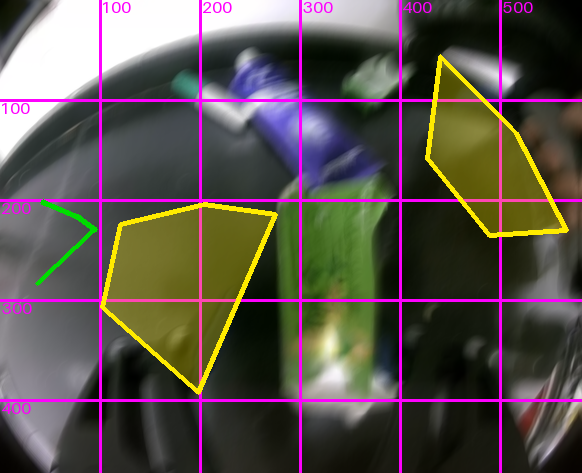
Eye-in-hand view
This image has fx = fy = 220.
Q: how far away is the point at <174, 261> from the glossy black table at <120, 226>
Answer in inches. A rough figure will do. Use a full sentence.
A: The estimated distance from the point at <174, 261> to the glossy black table at <120, 226> is 2 in.
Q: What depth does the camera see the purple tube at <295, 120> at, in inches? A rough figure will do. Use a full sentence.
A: In camera coordinates, the purple tube at <295, 120> has a depth of 5 in.
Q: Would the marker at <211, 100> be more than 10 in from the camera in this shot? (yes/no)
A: No
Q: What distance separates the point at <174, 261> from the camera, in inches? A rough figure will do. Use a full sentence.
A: The camera sees the point at <174, 261> at a depth of 5 in.
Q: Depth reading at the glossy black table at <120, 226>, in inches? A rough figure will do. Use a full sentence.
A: The glossy black table at <120, 226> is at a depth of 5 in.
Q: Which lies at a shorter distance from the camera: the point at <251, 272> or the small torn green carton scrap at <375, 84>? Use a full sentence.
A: From the camera's viewpoint, the closer of the point at <251, 272> and the small torn green carton scrap at <375, 84> is the point at <251, 272>.
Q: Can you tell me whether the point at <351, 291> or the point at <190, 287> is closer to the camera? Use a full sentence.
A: Of the two, the point at <351, 291> and the point at <190, 287>, the one nearest the camera is the point at <351, 291>.
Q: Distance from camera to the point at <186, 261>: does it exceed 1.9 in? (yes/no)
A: Yes
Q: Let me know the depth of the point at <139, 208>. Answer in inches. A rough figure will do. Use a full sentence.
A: The point at <139, 208> has a depth from the camera of 5 in.
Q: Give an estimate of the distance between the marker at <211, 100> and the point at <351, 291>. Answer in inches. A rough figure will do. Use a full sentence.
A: The 3D distance between the marker at <211, 100> and the point at <351, 291> comes to 6 in.
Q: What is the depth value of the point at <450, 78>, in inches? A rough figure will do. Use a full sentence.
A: The distance between the lens and the point at <450, 78> is 7 in.
